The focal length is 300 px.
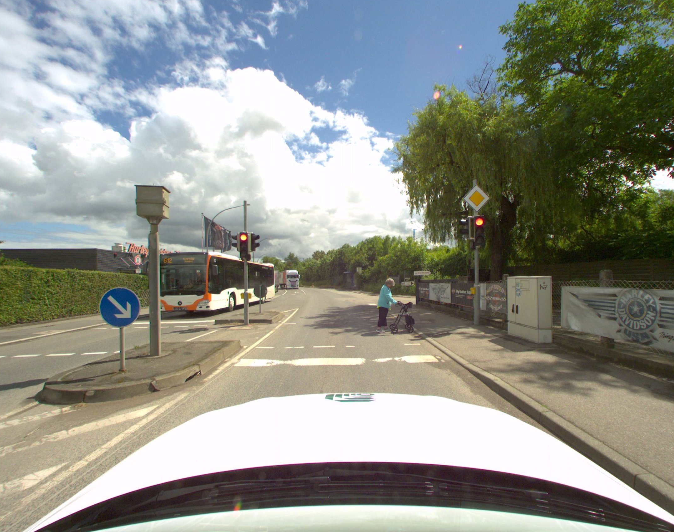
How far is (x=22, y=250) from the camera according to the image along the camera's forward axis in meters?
25.5

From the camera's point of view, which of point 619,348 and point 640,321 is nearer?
point 640,321

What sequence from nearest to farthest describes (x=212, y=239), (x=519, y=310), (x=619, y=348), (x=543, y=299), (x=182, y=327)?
(x=619, y=348) < (x=543, y=299) < (x=519, y=310) < (x=182, y=327) < (x=212, y=239)

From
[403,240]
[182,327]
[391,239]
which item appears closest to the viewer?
[182,327]

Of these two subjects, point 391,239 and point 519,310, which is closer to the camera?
point 519,310

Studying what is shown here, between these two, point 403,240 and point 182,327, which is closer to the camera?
point 182,327

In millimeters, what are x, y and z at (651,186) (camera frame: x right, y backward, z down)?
(17003, -16024, -4237)

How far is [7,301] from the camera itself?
34.3 feet

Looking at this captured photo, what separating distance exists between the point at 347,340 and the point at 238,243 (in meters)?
5.31

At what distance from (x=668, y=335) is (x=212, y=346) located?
7.45m

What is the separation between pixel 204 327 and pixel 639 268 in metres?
18.5

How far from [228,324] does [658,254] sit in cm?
1801

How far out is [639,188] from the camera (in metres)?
16.3

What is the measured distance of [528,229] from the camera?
17.2 metres

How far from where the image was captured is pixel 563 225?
14.9 meters

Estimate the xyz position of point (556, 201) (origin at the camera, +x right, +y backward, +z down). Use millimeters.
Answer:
(10464, -14242, -3038)

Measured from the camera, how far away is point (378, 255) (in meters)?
41.5

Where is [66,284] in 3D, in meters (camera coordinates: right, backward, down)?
(-11.13, -12.80, 0.78)

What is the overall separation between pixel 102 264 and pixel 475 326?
29.6 m

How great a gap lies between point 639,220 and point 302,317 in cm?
2001

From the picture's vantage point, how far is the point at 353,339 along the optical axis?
25.2ft

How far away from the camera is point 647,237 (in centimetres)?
1282

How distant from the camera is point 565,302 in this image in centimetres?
571
